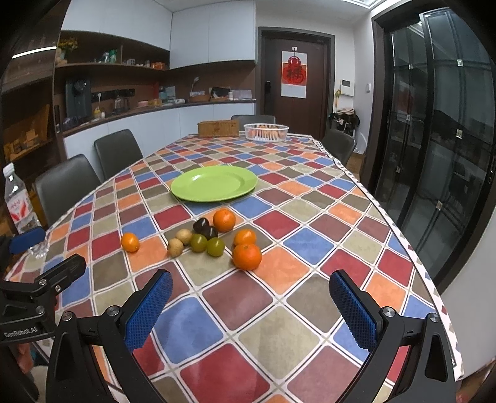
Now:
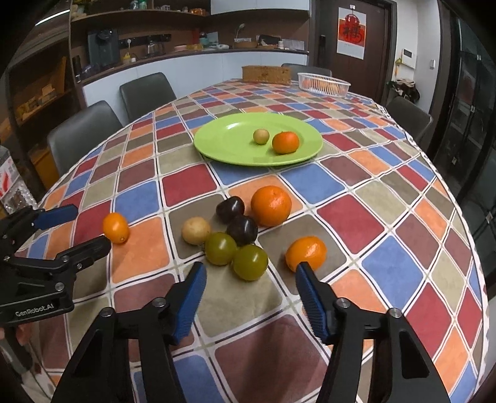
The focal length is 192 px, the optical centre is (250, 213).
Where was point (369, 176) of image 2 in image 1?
[292, 197]
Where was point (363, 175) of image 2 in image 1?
[288, 197]
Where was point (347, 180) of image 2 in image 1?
[274, 202]
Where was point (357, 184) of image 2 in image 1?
[281, 203]
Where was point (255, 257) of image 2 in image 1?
[217, 243]
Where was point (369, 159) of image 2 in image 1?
[294, 186]
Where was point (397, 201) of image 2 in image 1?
[313, 208]
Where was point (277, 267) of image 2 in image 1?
[231, 249]
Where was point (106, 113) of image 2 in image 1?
[85, 166]
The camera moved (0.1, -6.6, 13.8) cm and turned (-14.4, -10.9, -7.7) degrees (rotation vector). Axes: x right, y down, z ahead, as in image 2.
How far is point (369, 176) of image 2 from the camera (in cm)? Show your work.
In image 1: (292, 197)
Lens distortion: too large to triangulate
Estimated depth ≈ 25.9 cm
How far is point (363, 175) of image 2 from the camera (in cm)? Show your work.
In image 1: (288, 197)
Lens distortion: too large to triangulate
Estimated depth ≈ 25.7 cm
